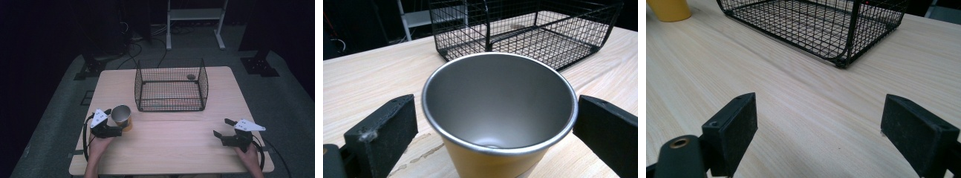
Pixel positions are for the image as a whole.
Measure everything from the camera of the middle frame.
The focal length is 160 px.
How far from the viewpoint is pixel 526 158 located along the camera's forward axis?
6.8 centimetres

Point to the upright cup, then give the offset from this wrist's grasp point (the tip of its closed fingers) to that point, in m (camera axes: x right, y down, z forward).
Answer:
[498, 111], offset (0.006, 0.015, 0.037)

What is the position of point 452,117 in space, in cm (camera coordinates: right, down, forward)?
(-2.2, 2.4, 13.2)

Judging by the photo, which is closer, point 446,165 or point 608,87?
point 446,165

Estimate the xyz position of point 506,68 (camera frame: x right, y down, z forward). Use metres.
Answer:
(0.021, -0.016, 0.126)

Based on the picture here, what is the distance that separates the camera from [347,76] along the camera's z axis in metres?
0.300

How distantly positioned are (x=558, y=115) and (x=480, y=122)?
0.077 meters

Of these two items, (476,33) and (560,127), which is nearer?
(560,127)

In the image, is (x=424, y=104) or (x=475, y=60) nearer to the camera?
(x=424, y=104)

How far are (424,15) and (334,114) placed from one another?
5.957 ft

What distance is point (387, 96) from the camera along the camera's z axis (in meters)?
0.254

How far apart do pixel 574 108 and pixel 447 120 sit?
87 millimetres

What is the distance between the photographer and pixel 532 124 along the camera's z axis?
0.420ft

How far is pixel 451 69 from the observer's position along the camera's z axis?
115mm

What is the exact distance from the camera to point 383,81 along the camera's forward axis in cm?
28.8

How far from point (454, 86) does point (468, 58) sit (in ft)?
0.077

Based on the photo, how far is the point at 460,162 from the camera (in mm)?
84

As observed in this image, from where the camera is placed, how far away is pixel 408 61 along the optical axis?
0.341m
